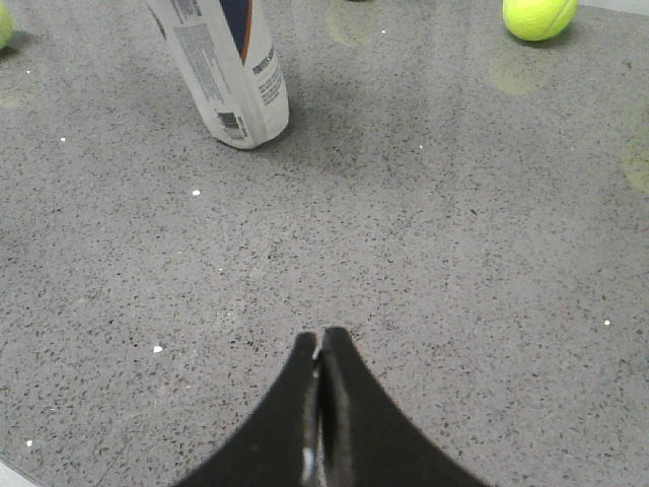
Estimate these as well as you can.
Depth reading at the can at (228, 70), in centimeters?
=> 36.3
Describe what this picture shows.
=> A dark gripper reaches over a speckled grey surface, with a white container that has a printed label and barcode and some yellow-green balls near the top edge.
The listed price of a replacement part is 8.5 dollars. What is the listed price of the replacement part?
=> The replacement part is listed at 8.5 dollars.
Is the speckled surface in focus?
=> Yes, it looks fairly sharp.
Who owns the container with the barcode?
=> Can't tell from the photo.
